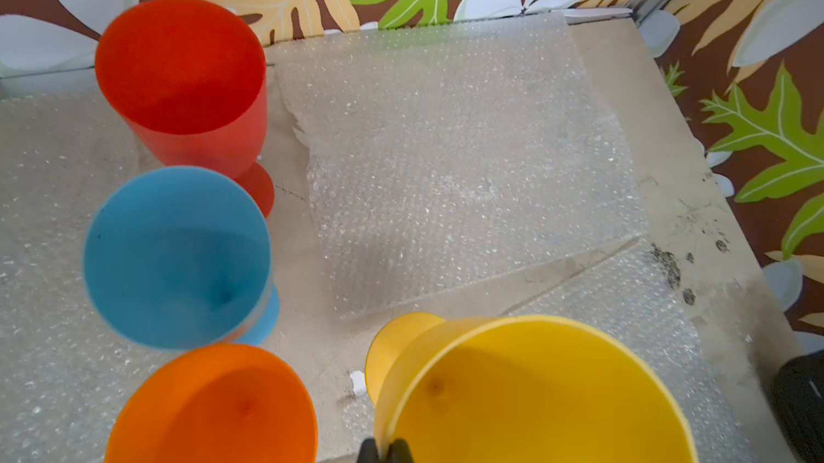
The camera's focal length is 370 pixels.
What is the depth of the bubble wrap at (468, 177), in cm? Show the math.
Actual size ~ 30.1 cm
Edge pixels: (432, 27), (493, 276)
Apparent size = sqrt((493 - 432)**2 + (276 - 27)**2) = 256 px
Depth = focal length * actual size / apparent size = 370 * 30.1 / 256 = 43.5 cm
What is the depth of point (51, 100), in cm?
33.5
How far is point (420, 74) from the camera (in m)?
0.439
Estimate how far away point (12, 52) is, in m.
0.338
